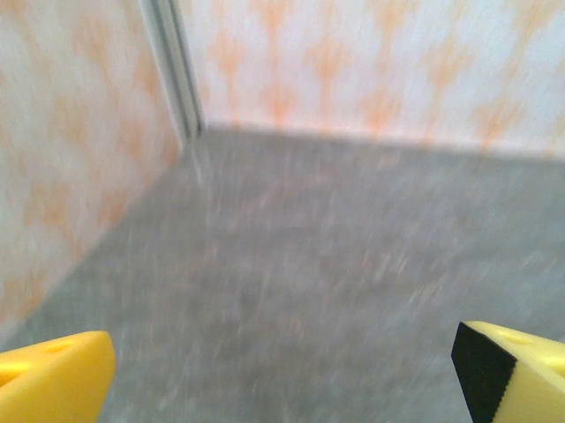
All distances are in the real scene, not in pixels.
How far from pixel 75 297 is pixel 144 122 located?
259 mm

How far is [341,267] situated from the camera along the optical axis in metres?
0.31

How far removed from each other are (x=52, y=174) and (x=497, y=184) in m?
0.48

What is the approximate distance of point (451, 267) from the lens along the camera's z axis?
0.994 ft

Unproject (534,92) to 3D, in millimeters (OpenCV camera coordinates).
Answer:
(295, -138, 395)

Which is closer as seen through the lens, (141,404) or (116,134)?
(141,404)

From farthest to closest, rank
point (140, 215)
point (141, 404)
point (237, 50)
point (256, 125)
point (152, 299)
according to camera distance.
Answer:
1. point (256, 125)
2. point (237, 50)
3. point (140, 215)
4. point (152, 299)
5. point (141, 404)

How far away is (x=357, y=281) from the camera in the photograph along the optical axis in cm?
29.8

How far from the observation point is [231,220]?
369 millimetres

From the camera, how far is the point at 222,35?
1.543 ft

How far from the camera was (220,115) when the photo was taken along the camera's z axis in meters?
0.55

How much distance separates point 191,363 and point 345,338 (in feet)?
0.38

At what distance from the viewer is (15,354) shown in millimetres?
75

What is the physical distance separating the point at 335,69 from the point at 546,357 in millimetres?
437

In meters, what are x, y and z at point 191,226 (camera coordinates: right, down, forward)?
(-0.092, 0.015, 0.366)

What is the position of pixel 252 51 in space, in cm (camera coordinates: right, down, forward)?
(-3.4, -22.0, 47.1)

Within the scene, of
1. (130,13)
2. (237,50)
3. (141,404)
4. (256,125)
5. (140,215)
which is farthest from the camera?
(256,125)

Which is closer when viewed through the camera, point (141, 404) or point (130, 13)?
point (141, 404)

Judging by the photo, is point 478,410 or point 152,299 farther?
point 152,299

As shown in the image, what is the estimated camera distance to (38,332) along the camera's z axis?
0.28m

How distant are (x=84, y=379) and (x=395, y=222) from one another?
31.7cm

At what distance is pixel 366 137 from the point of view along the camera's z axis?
48.4cm

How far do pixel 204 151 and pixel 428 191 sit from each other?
11.60 inches
